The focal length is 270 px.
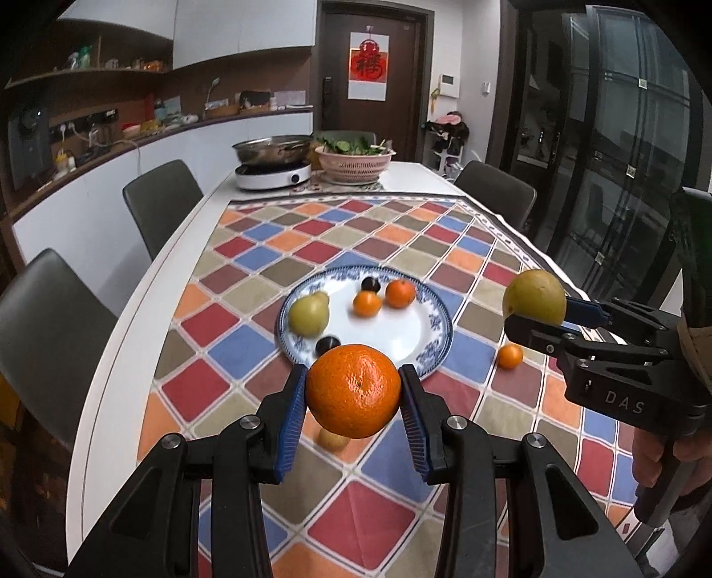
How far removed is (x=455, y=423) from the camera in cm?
7.6

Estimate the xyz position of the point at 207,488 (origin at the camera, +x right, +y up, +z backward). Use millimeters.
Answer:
(-132, -168, -179)

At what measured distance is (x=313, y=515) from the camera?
0.578 feet

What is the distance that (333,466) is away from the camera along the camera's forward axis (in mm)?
213

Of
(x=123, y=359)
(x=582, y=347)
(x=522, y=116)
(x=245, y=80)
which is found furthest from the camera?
(x=245, y=80)

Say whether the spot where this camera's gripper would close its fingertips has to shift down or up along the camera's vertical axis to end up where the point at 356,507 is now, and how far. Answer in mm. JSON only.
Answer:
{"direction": "down", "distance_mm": 139}

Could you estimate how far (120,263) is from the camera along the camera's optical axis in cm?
82.1

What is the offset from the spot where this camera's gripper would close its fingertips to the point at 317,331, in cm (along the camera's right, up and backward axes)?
(-4.1, 0.1, -18.1)

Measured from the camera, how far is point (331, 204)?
662 millimetres

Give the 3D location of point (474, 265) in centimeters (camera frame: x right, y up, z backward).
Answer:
(22.7, 7.0, -47.5)

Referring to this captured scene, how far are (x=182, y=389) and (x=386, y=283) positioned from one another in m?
0.31

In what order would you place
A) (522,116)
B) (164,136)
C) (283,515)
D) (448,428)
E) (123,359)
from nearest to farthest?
(448,428) < (283,515) < (123,359) < (164,136) < (522,116)

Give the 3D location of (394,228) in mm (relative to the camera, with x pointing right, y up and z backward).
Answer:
(90, 159, -568)

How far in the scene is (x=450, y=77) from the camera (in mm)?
1629

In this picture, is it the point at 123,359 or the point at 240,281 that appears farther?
the point at 240,281

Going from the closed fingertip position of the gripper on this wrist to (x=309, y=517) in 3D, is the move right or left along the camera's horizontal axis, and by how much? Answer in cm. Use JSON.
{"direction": "left", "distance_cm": 3.6}

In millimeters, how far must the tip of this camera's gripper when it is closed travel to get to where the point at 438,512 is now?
172

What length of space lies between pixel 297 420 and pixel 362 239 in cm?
46.7

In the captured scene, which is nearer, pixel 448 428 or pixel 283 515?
pixel 448 428

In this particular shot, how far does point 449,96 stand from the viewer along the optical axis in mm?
1753

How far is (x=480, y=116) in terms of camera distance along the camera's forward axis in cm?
156.6

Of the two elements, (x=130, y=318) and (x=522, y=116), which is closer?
(x=130, y=318)

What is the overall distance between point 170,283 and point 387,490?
451 millimetres

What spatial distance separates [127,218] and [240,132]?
1.08 m

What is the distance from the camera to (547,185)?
4.173ft

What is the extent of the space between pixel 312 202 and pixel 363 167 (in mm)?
198

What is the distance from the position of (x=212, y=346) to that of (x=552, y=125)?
319.8 centimetres
